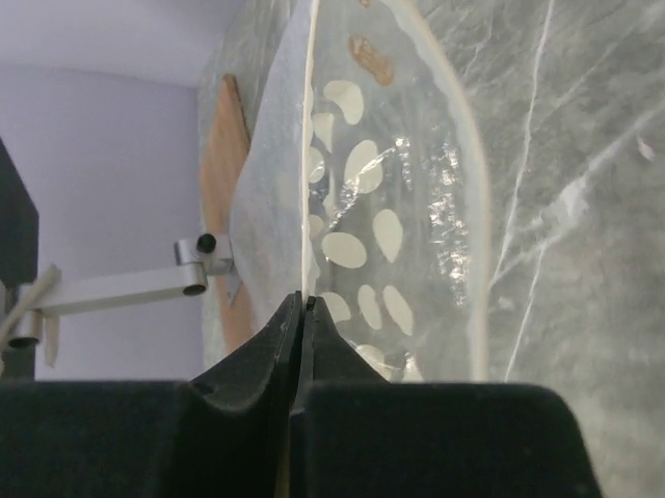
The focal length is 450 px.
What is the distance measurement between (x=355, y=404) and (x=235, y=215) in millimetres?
539

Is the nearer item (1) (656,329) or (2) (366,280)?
(1) (656,329)

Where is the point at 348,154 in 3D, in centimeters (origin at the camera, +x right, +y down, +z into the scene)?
(1.1, -6.8, 32.2)

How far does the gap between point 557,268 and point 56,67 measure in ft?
2.894

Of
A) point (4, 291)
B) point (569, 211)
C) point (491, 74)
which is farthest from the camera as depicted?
point (4, 291)

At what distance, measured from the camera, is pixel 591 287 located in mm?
170

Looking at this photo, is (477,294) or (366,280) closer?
(477,294)

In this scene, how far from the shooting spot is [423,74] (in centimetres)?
24.9

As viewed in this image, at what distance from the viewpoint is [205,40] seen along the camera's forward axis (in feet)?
2.183

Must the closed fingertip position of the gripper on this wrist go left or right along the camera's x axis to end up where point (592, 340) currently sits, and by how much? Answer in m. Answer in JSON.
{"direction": "right", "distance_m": 0.107}

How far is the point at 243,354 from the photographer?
9.3 centimetres

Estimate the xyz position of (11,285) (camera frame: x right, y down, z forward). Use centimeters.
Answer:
(-37.5, 4.3, 51.4)

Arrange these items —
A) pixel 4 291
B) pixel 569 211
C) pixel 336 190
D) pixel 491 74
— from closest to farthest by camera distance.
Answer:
pixel 569 211
pixel 491 74
pixel 336 190
pixel 4 291

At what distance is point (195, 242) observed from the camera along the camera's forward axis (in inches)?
21.46

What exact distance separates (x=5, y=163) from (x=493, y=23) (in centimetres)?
58.5

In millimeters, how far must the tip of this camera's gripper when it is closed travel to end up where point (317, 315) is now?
29

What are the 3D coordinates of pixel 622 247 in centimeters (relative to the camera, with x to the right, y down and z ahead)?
(10.2, -0.1, 15.9)

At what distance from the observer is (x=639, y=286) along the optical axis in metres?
0.155

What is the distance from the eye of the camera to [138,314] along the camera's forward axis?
841 mm

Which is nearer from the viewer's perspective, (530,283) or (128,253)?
(530,283)

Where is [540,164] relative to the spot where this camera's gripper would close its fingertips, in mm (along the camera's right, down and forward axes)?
(95, -53, 39)

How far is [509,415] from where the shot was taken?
0.032m

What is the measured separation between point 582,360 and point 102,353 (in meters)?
0.839

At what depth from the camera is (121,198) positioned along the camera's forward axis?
82.3 centimetres

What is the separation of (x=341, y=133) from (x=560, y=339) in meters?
0.208

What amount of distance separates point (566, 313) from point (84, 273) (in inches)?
32.40

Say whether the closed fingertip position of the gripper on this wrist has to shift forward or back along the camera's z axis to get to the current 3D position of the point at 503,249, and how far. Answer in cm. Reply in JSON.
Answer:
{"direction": "forward", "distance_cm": 5.7}
